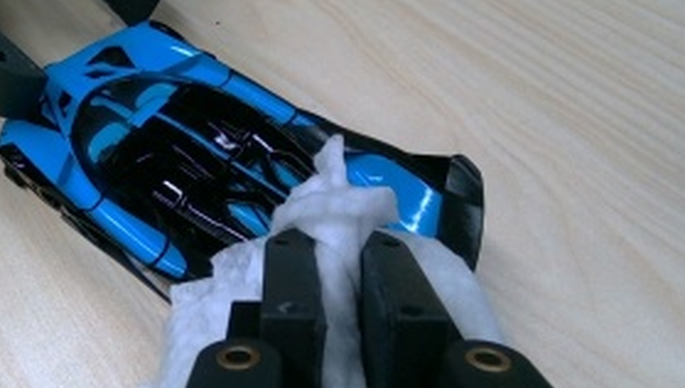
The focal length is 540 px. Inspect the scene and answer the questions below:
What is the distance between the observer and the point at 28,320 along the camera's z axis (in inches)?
5.38

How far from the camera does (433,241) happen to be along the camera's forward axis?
0.353ft

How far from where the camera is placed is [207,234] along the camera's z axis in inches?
5.43

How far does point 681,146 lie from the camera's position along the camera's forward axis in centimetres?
17.8

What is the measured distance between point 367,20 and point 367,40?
0.035 feet

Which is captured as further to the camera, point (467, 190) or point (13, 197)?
point (13, 197)

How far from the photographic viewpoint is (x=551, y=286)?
5.86 inches

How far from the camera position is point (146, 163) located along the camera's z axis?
0.146 meters

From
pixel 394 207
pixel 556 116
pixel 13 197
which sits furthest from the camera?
pixel 556 116

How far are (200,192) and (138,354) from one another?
0.046 metres

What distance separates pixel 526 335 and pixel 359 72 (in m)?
0.104

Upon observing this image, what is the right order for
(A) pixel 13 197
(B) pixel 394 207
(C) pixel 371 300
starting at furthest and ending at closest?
(A) pixel 13 197, (B) pixel 394 207, (C) pixel 371 300

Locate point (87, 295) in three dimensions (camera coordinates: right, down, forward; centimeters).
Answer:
(-7.2, 2.9, 14.2)

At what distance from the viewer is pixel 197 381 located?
0.060 m

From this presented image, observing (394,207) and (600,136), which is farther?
(600,136)

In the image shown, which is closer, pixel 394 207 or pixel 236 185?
pixel 394 207

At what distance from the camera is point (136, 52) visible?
0.550 feet

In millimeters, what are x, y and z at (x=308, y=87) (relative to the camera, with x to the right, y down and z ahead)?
(-13, -37, 190)

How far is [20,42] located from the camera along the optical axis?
20.1 cm

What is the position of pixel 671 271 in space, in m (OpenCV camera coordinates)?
(0.087, 0.021, 0.153)

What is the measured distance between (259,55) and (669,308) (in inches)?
5.90

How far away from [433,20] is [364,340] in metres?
0.155

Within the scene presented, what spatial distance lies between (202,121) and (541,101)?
0.111 meters
